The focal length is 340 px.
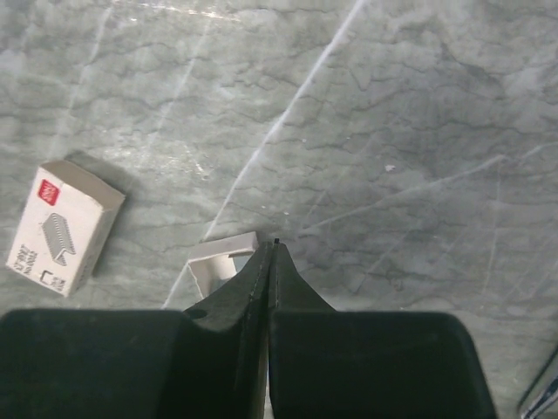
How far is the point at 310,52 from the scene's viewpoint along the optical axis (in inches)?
5.07

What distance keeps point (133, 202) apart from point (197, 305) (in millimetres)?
91

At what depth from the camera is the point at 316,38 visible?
0.417ft

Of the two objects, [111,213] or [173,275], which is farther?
[173,275]

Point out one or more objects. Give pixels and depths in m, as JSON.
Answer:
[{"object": "small open cardboard tray", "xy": [224, 246], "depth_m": 0.153}, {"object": "staple box", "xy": [64, 226], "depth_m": 0.139}]

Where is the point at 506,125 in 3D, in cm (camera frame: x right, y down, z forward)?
(8.9, -3.3, 13.6)

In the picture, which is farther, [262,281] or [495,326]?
[495,326]

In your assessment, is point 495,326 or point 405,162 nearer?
point 405,162

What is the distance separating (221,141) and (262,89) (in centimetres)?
2.7

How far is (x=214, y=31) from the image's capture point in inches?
5.01

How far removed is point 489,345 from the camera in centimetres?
17.7

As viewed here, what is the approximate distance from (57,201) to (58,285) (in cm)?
4.1

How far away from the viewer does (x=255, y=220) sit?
0.155 m

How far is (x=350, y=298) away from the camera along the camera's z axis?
0.554ft

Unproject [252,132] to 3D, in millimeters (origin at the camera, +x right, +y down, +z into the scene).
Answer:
(-14, -31, 141)

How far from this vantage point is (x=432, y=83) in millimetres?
131

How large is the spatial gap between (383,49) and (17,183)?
16.6 centimetres

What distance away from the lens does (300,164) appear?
145 mm
